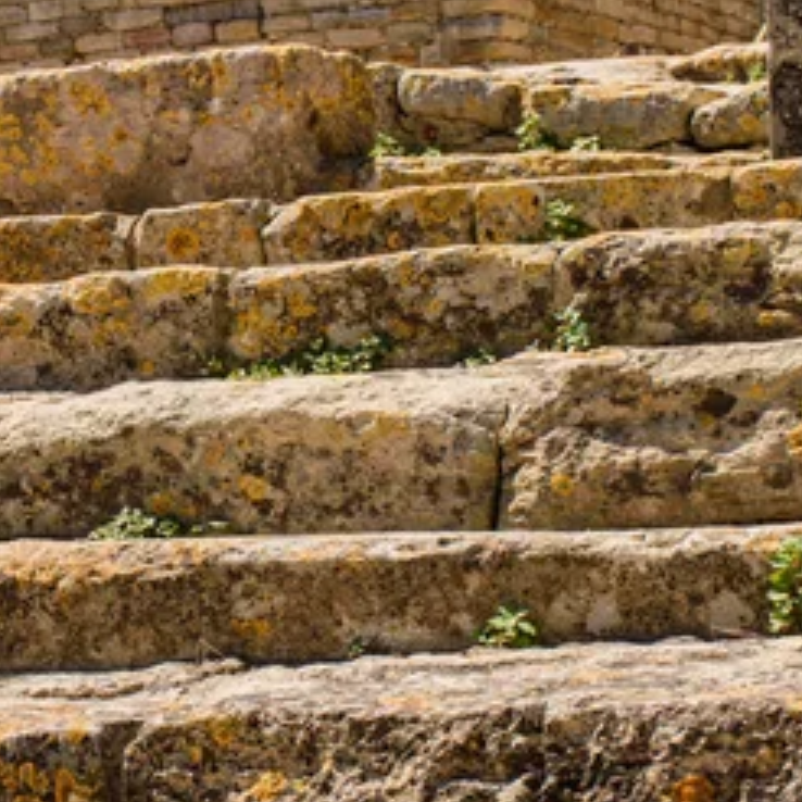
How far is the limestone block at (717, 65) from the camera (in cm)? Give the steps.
Edges: (670, 65), (766, 63)
True size ≈ 32.9 cm
Size in the image = sqrt((766 - 670)^2 + (65 - 63)^2) = 96 px
Focal length ≈ 2280 px
Distance = focal length * true size / size in the image = 2280 * 32.9 / 96 = 781.4 cm
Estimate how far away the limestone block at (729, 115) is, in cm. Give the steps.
Edges: (691, 117), (769, 117)
True size ≈ 22.8 cm
Size in the image = 769 - 691 = 78 px
Distance = focal length * true size / size in the image = 2280 * 22.8 / 78 = 666.5 cm
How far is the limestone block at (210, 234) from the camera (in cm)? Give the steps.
Edges: (131, 233), (262, 233)
True size ≈ 32.0 cm
Size in the image = 262 - 131 = 131 px
Distance = focal length * true size / size in the image = 2280 * 32.0 / 131 = 556.9 cm
